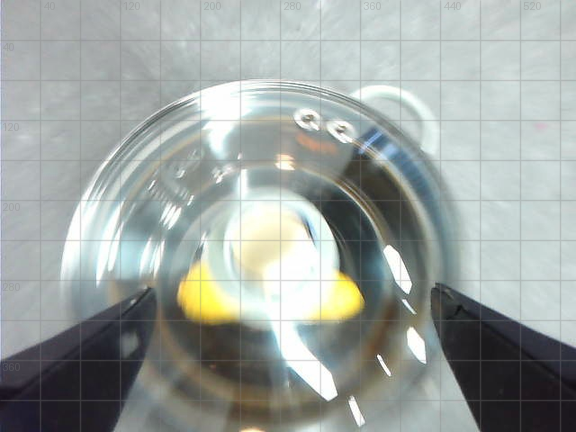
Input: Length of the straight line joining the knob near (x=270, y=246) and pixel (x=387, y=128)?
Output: 12.9 cm
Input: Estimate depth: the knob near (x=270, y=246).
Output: 19.4 cm
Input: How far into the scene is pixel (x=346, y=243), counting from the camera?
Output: 35.8 cm
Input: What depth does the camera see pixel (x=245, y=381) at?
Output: 31.5 cm
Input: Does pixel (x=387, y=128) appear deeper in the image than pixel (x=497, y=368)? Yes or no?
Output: Yes
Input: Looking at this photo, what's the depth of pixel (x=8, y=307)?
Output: 37.2 cm
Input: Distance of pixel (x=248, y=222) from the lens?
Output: 19.7 cm
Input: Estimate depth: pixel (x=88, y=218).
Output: 24.9 cm
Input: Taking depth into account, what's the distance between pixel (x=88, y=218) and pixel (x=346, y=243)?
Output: 20.4 cm
